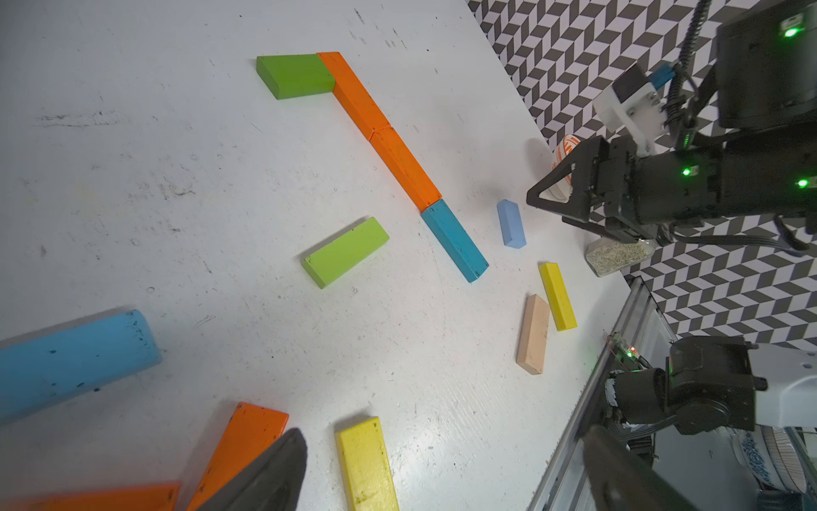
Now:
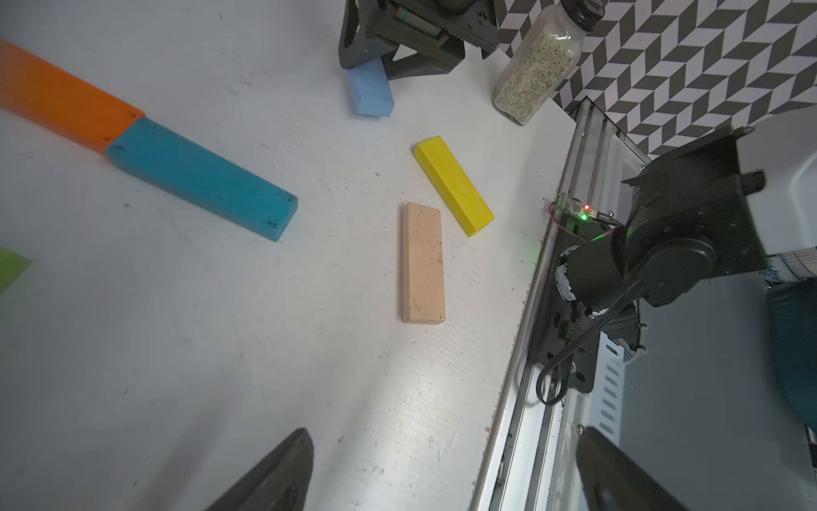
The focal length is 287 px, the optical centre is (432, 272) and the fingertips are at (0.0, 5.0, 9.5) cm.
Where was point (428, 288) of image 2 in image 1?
[536, 349]
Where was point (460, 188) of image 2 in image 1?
[562, 299]
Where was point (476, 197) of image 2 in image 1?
[569, 308]
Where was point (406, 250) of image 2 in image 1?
[529, 320]
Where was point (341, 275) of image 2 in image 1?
[492, 317]
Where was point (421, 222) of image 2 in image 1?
[540, 308]
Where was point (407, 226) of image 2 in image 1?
[532, 307]
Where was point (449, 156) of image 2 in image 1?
[559, 277]
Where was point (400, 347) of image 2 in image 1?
[512, 377]
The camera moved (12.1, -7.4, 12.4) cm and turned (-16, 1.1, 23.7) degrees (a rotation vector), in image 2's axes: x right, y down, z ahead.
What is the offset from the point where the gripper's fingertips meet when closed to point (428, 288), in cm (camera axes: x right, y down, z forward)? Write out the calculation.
Same point in image 1: (536, 349)
Lens distortion: small
With the camera's turn undone = (536, 349) rotated by (16, -1.1, -23.7) degrees = (534, 223)
Parallax in x = 534 - 428 = 106 px
Pixels from centre = 534 - 432 = 102 px
Depth = (focal length · move right - pixels from centre · move ahead) / parallax = (287 · 12.1 - 102 · 12.4) / 106 = (3472.7 - 1264.8) / 106 = 2207.9 / 106 = 20.8 cm
Right of the camera = (x - centre x) · depth / focal length = (428 - 432) · 20.8 / 287 = -0.3 cm
Down from the camera = (y - centre y) · depth / focal length = (288 - 272) · 20.8 / 287 = 1.2 cm
Offset = (right, down, depth) - fingertips = (-0.3, 1.2, 20.8) - (0.0, 5.0, 9.5) = (-0.3, -3.8, 11.3) cm
Would closing now pinch that exact spot? no
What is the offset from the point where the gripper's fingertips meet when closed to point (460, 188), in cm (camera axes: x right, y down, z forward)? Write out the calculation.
Same point in image 1: (562, 299)
Lens distortion: small
With the camera's turn undone = (562, 299) rotated by (16, -1.1, -23.7) degrees = (544, 165)
Parallax in x = 544 - 460 = 84 px
Pixels from centre = 544 - 432 = 112 px
Depth = (focal length · move right - pixels from centre · move ahead) / parallax = (287 · 12.1 - 112 · 12.4) / 84 = (3472.7 - 1388.8) / 84 = 2083.9 / 84 = 24.8 cm
Right of the camera ≈ 2.4 cm
Down from the camera ≈ -6.8 cm
Offset = (right, down, depth) - fingertips = (2.4, -6.8, 24.8) - (0.0, 5.0, 9.5) = (2.4, -11.8, 15.3) cm
Would closing now pinch that exact spot? no
